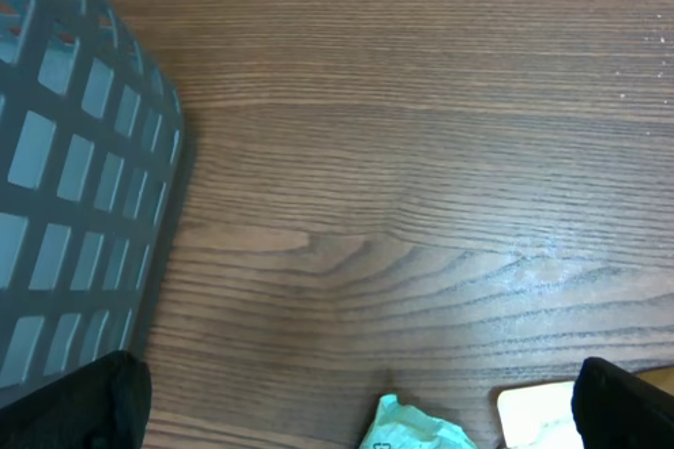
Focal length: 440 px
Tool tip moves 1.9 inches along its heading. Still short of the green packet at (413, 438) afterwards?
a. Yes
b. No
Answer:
a
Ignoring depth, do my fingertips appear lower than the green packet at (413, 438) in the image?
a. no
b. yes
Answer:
a
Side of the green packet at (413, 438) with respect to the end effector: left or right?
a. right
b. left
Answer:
a
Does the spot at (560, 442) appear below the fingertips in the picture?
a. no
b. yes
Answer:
b
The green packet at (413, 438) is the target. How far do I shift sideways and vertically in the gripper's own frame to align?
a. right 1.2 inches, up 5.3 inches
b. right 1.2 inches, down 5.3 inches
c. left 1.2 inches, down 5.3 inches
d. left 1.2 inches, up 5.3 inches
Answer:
b
